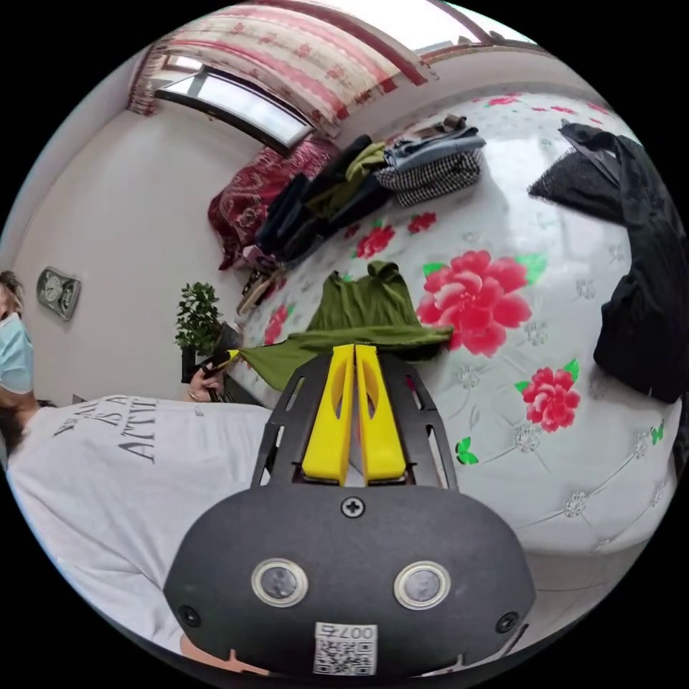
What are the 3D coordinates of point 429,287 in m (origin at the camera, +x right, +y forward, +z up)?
(0.163, 0.357, 0.123)

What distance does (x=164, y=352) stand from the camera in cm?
111.8

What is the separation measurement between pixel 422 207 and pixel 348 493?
626 millimetres

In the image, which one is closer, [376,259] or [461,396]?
[461,396]

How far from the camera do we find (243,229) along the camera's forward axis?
1112 mm

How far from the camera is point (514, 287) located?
235mm

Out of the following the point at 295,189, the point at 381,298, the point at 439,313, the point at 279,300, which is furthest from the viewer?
the point at 279,300

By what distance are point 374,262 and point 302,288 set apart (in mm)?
428

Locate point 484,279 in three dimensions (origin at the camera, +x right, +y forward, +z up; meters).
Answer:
(0.233, 0.277, 0.120)

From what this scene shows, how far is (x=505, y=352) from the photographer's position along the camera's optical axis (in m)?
0.226

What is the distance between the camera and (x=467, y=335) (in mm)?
276

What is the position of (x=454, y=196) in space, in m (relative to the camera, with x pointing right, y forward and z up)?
(0.280, 0.376, 0.394)

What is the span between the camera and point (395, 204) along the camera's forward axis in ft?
1.775

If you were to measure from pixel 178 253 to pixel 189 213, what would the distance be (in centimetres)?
35.5

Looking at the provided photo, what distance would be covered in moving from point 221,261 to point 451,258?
162.1 cm

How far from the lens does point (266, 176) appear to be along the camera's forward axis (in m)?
1.040

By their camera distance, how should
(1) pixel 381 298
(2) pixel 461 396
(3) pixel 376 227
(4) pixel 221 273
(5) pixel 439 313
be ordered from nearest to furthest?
(2) pixel 461 396
(5) pixel 439 313
(1) pixel 381 298
(3) pixel 376 227
(4) pixel 221 273

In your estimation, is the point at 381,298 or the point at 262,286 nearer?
the point at 381,298

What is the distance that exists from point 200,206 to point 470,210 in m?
1.848

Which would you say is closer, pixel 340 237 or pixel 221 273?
pixel 340 237

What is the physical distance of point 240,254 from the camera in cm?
126.3

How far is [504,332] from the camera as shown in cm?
23.4

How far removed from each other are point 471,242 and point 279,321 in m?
0.748
